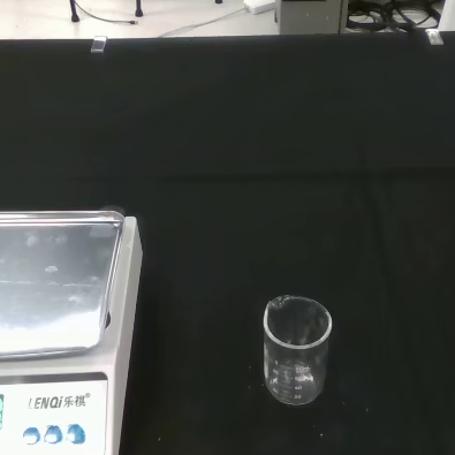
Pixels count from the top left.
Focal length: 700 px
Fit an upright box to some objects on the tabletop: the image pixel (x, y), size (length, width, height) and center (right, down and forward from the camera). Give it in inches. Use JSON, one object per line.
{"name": "glass beaker", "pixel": [297, 331], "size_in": [2.2, 2.0, 2.9], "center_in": [2.1, 3.9, 22.3]}

